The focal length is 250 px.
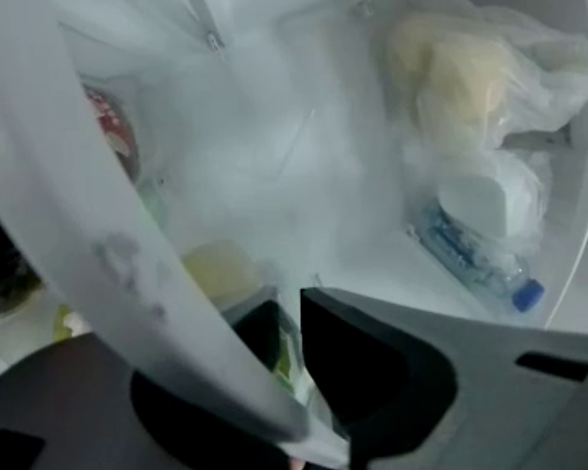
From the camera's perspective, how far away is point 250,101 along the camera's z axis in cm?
26.5

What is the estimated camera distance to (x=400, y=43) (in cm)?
20.6

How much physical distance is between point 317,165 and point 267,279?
0.20 m

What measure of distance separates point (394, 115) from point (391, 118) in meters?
0.01

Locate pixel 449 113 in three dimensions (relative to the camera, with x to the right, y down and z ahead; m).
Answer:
(0.158, -0.113, 0.200)

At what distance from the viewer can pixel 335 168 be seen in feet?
1.11

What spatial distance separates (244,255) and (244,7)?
32.4 centimetres

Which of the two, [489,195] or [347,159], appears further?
[347,159]

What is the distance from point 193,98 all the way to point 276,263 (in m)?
0.27

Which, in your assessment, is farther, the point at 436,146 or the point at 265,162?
the point at 265,162

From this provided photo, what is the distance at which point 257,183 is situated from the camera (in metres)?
0.32

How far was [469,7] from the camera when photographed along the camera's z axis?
5.66 inches

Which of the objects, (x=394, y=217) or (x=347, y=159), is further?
(x=394, y=217)

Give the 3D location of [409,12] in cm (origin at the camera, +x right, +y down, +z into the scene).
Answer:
(13.1, -23.3, 18.2)

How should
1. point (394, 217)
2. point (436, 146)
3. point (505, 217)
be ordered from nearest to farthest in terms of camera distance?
point (505, 217)
point (436, 146)
point (394, 217)

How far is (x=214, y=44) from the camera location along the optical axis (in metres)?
0.21

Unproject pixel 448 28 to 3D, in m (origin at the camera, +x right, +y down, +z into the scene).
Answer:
(0.150, -0.183, 0.156)

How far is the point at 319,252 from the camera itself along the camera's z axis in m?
0.41

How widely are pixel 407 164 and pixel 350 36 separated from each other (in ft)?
0.64

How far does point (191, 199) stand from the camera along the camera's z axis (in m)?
0.32

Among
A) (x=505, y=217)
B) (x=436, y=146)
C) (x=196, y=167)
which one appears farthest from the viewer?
(x=196, y=167)

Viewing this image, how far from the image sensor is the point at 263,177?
0.32 meters

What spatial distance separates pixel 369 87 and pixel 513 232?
0.808ft
